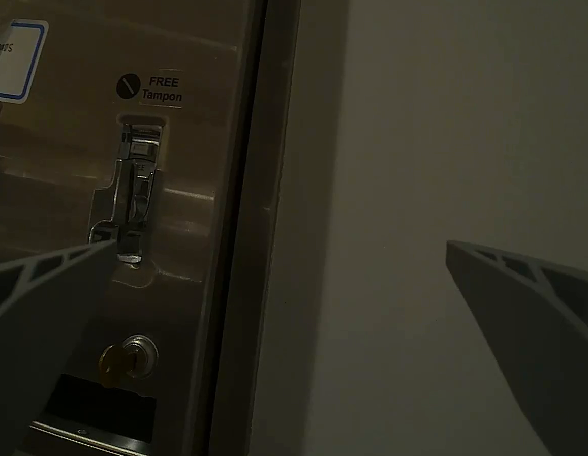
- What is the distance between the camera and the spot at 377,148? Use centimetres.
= 31.0
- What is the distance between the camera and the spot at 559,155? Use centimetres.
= 29.3
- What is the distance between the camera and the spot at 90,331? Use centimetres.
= 28.3
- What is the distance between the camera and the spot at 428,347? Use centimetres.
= 29.4
